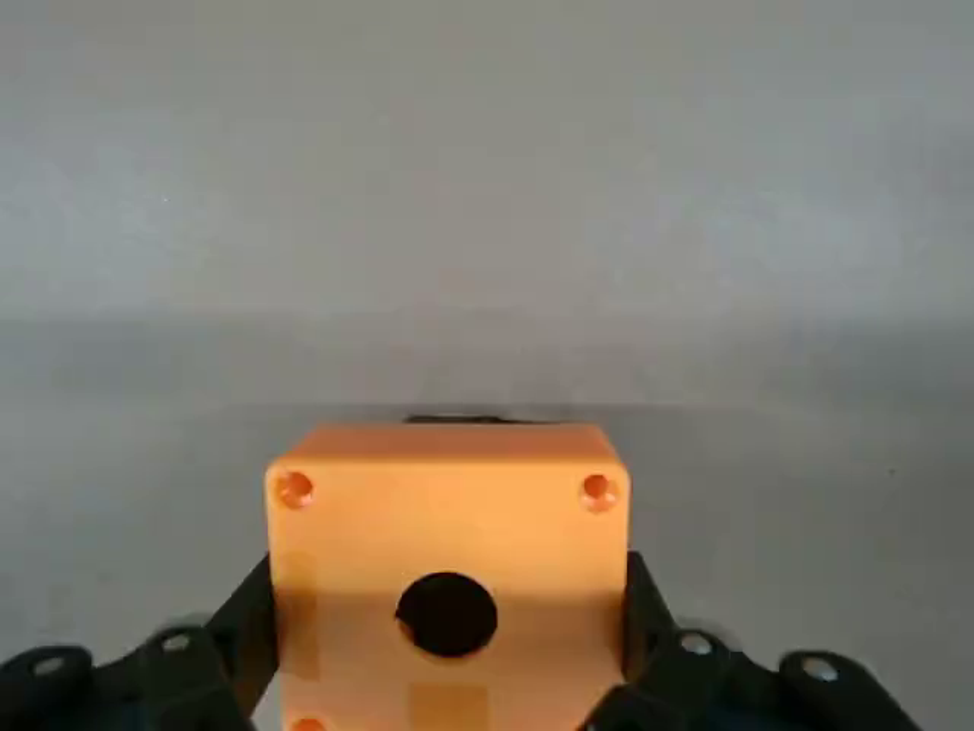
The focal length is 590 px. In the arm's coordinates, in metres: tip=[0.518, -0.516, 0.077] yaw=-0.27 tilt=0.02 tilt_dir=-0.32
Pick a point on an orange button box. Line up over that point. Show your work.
Orange button box: pixel (448, 567)
Going straight down, the gripper lands at: (458, 565)
Error right in the image ≈ -0.001 m
Error up in the image ≈ 0.013 m
Image right, in the arm's axes = (cos(yaw), sin(yaw)) = (cos(-0.27), sin(-0.27)) = (0.964, -0.267)
Image up, in the arm's axes = (-sin(yaw), cos(yaw)) = (0.267, 0.964)
Move = error right · image right + error up · image up = -0.001 · (0.964, -0.267) + 0.013 · (0.267, 0.964) = (0.003, 0.013) m
New position = tip + move = (0.518, -0.516) + (0.003, 0.013) = (0.521, -0.503) m
Distance to move = √(0.003² + 0.013²) = 0.013 m
Lined up before moving (within 0.02 m)? 0.013 < 0.02, so yes
